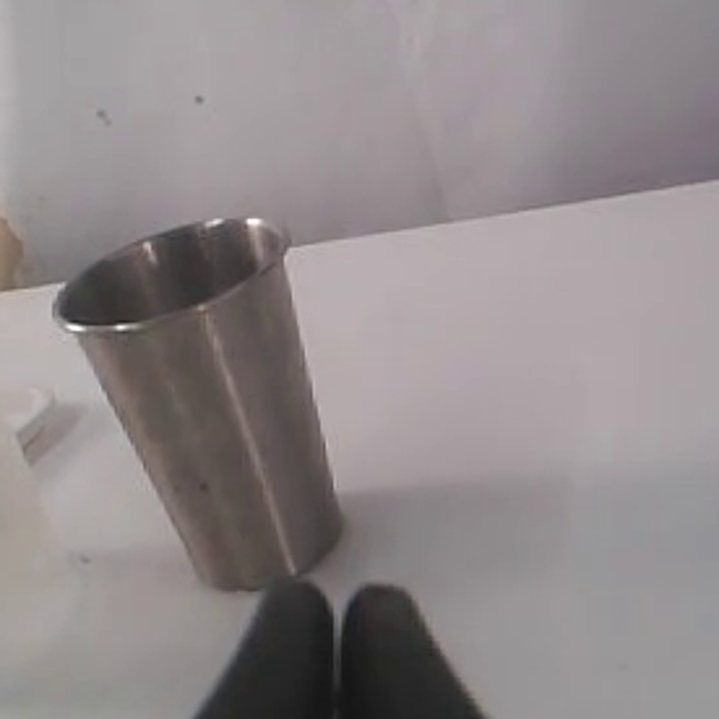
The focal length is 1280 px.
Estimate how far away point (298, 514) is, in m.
0.476
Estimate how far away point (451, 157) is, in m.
0.803
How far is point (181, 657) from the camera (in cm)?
45.8
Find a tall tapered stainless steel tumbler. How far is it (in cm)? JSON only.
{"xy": [183, 321], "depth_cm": 41.4}
